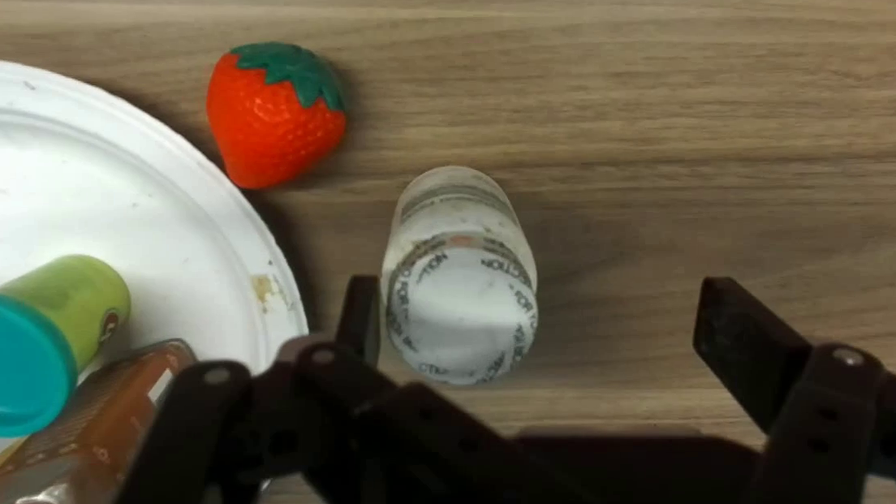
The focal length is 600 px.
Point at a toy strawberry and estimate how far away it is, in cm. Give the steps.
Location: (275, 114)
Edges: (260, 43), (291, 180)
Size in pixels = √((291 - 260)² + (180 - 43)²) = 140 px
Physical size ≈ 4.4 cm
Distance = focal length · physical size / size in pixels = 600 · 4.4 / 140 = 18.9 cm
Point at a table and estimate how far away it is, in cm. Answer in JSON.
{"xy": [717, 105], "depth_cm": 22.1}
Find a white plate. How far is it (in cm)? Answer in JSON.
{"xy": [148, 170], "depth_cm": 21.4}
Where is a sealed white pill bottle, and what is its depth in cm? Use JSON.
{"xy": [461, 276], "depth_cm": 15.1}
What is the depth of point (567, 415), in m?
0.262
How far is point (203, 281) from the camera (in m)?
0.241
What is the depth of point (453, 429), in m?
0.088
